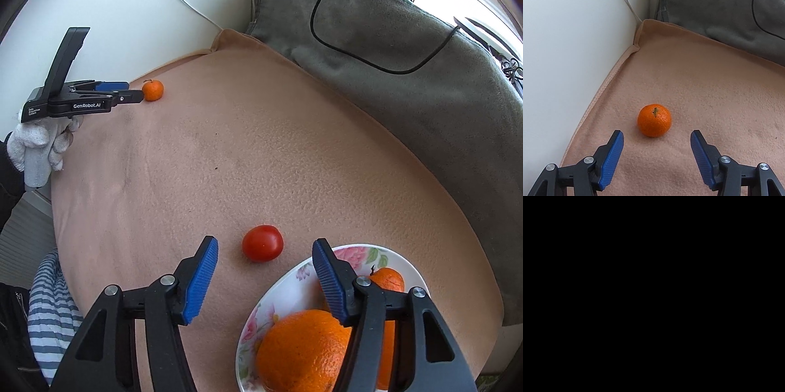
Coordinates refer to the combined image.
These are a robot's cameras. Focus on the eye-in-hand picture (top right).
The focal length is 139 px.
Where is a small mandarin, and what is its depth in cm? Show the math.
Location: (654, 119)
Endpoints: (636, 120), (671, 120)
Size in the image = 671 - 636 = 35 px
Actual size ~ 3.8 cm
Distance from the camera = focal length * actual size / size in the image = 139 * 3.8 / 35 = 15.1 cm
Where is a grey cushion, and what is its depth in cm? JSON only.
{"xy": [739, 14], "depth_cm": 22.0}
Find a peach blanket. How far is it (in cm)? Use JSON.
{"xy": [704, 91], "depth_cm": 20.0}
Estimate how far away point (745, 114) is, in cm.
17.9
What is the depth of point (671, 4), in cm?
25.3
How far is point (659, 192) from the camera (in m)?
0.11
